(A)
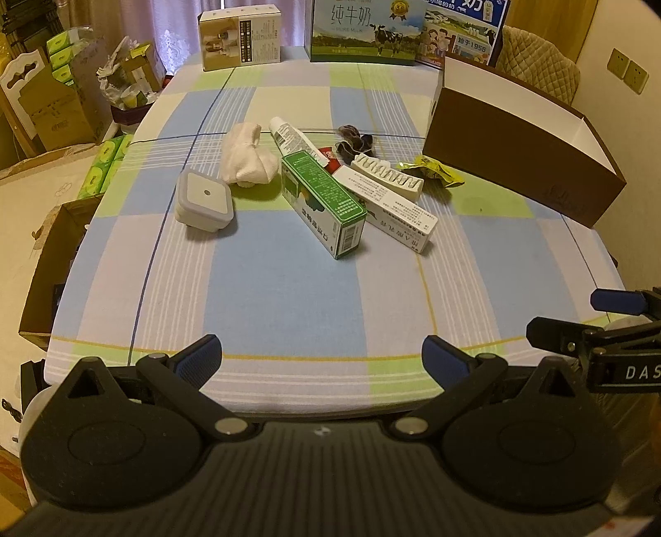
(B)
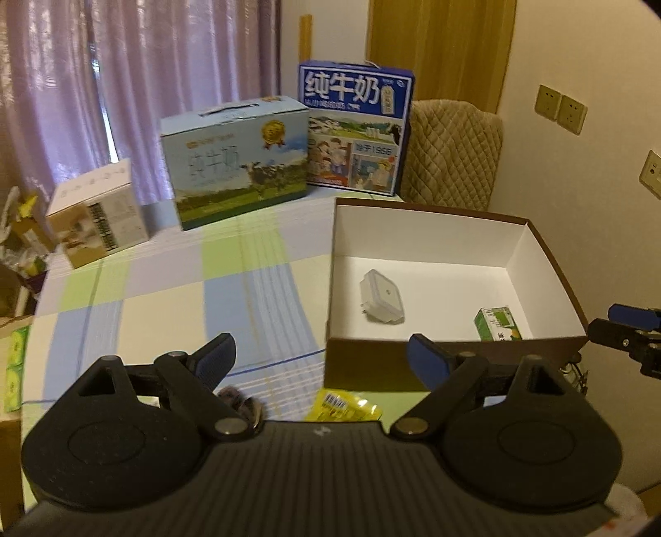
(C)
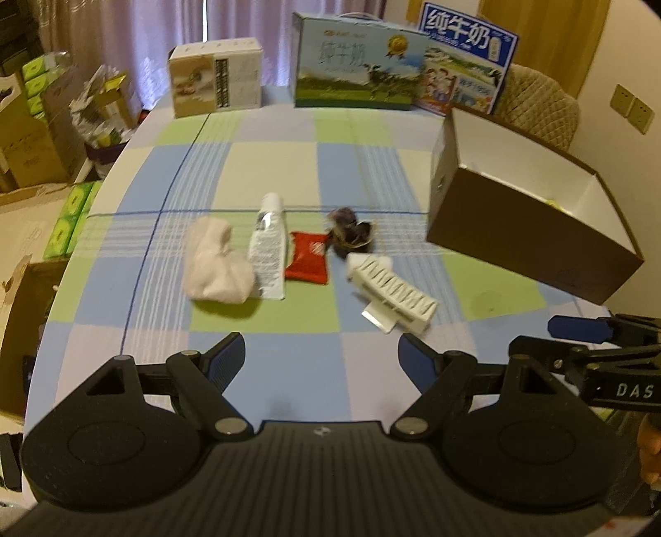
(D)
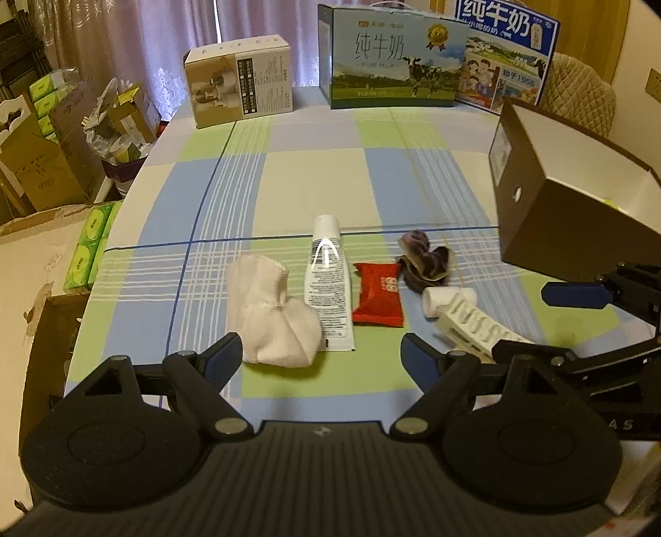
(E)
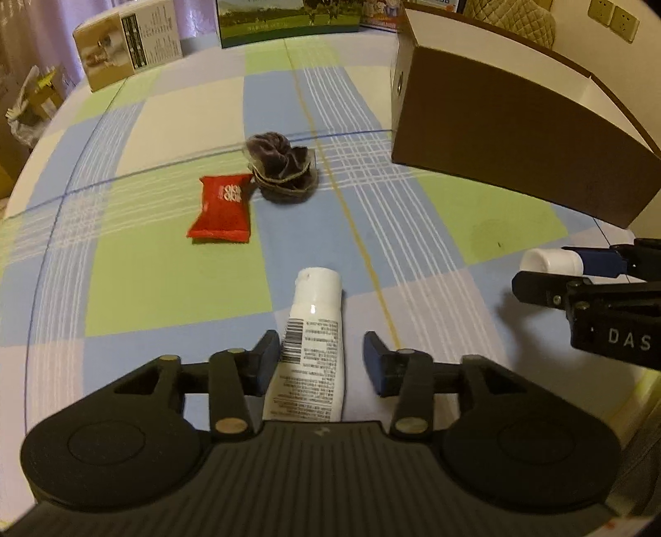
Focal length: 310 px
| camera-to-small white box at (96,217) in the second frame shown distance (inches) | 17.4 |
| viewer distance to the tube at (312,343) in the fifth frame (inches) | 6.0 |
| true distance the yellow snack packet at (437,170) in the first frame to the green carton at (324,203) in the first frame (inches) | 7.2 |
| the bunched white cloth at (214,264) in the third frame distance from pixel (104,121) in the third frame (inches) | 39.4 |
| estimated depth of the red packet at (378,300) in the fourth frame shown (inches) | 10.4 |
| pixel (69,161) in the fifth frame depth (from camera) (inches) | 11.0 |
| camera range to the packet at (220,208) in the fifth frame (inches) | 8.5 |
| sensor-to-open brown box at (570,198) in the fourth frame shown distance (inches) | 8.6 |
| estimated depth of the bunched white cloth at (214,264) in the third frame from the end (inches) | 10.5 |
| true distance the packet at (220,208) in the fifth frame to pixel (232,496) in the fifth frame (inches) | 8.0 |
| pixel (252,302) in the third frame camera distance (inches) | 12.0 |
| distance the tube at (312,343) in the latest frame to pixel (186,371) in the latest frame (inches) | 2.9 |
